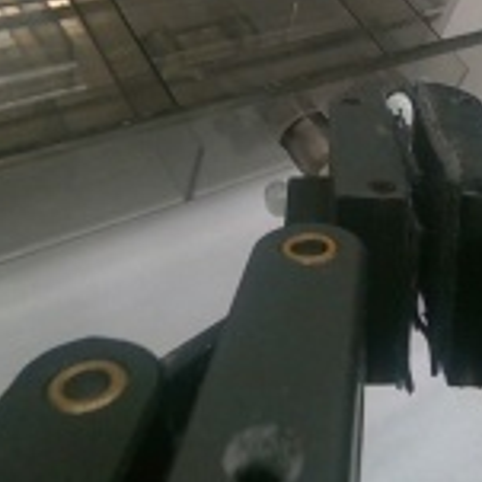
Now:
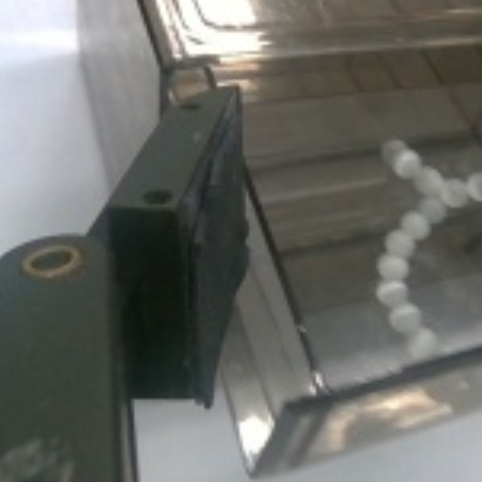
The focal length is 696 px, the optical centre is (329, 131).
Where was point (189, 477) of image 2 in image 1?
out of view
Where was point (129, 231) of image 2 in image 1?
on the gripper
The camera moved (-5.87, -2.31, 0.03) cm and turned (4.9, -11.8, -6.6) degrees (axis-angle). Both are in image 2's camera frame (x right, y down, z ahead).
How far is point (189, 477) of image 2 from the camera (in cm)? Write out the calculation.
Same point in image 1: out of view, so can't triangulate
Depth ≈ 17.4 cm
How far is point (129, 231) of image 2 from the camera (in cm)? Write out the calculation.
Same point in image 1: it moves with the camera, so can't triangulate
Depth ≈ 7.3 cm
